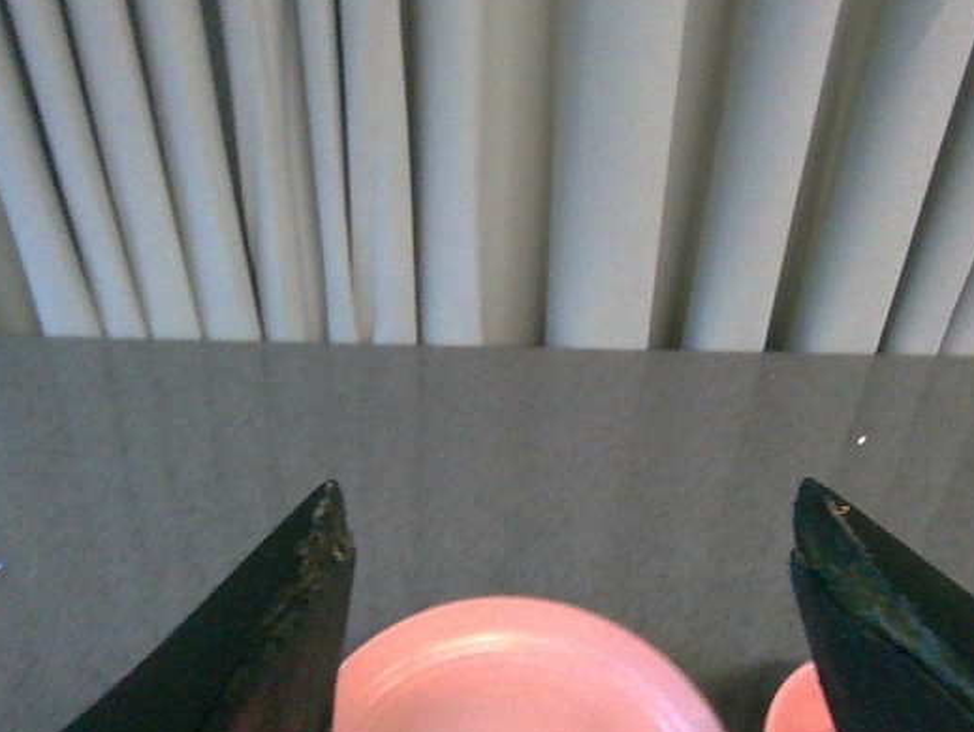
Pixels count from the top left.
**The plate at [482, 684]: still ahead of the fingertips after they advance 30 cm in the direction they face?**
No

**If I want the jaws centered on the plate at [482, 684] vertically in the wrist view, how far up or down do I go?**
26.7 cm down

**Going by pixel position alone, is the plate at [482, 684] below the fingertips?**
Yes

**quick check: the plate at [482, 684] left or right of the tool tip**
Left

